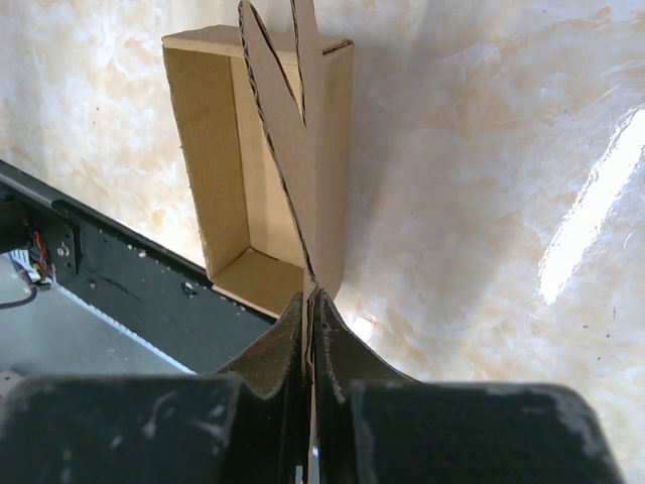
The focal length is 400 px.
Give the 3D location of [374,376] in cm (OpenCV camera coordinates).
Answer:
(1.0, 2.5, 7.5)

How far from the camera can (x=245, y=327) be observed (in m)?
0.386

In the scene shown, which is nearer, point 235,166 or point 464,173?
point 464,173

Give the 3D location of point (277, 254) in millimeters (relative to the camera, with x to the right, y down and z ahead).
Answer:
(-37, 8, 332)

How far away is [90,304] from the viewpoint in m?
0.489

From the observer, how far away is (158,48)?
1.042 feet

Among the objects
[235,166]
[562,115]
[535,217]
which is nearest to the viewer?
[562,115]

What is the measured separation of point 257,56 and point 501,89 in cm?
17.5

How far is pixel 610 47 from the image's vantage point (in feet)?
0.650

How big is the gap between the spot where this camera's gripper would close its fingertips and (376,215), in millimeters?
150

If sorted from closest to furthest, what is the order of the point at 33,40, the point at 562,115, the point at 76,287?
the point at 562,115 → the point at 33,40 → the point at 76,287

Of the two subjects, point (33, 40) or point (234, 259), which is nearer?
point (234, 259)

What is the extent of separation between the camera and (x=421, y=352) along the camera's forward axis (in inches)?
12.25

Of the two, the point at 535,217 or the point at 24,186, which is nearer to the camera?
the point at 535,217

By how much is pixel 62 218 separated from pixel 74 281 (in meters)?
0.087

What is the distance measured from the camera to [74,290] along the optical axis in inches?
19.54

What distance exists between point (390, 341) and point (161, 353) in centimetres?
28.4

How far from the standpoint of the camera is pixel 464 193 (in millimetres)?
255

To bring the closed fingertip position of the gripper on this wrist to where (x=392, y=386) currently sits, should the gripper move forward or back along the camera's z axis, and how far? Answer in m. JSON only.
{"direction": "back", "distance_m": 0.116}

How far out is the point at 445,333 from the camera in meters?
0.296

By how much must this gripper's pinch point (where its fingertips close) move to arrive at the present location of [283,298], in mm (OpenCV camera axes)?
(-26, 21, 157)

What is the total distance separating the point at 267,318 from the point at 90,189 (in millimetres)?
241

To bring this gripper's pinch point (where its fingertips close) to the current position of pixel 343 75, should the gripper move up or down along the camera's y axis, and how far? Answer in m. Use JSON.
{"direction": "up", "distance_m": 0.119}

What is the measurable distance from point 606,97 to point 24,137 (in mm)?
539

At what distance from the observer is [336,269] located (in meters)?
0.291

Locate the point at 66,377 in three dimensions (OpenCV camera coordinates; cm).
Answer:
(-2.2, 1.1, 3.3)
